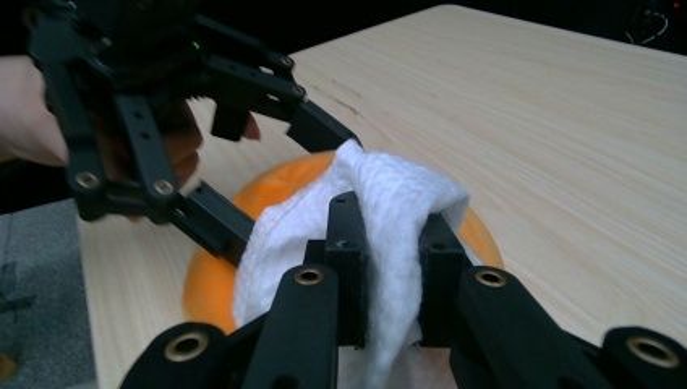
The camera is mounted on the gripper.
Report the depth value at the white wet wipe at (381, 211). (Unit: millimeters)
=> 87 millimeters
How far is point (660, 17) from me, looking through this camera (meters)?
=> 1.314 meters
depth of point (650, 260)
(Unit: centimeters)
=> 20.6 centimeters
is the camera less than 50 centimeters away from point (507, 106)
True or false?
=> True
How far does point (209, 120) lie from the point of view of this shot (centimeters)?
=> 37.7 centimeters
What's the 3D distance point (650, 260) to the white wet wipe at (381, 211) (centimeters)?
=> 21.2 centimeters
